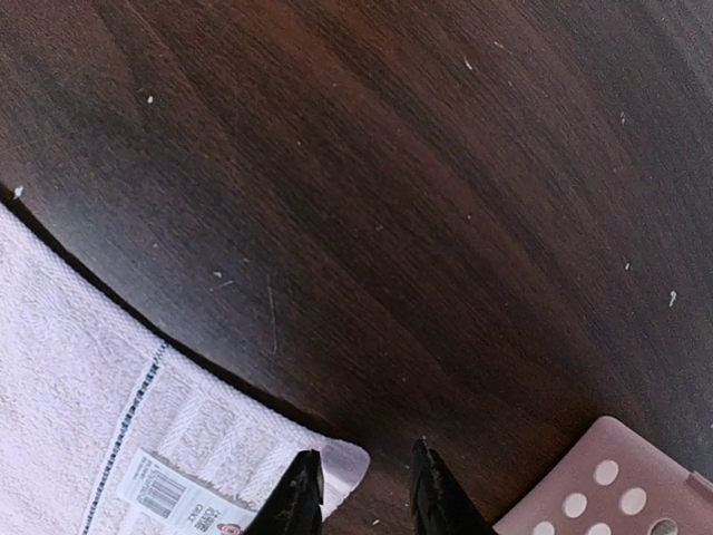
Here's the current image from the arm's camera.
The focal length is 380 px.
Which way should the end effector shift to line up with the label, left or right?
left
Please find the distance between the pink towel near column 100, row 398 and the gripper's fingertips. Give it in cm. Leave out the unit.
8.5
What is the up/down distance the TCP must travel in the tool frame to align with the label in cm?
2.9 down
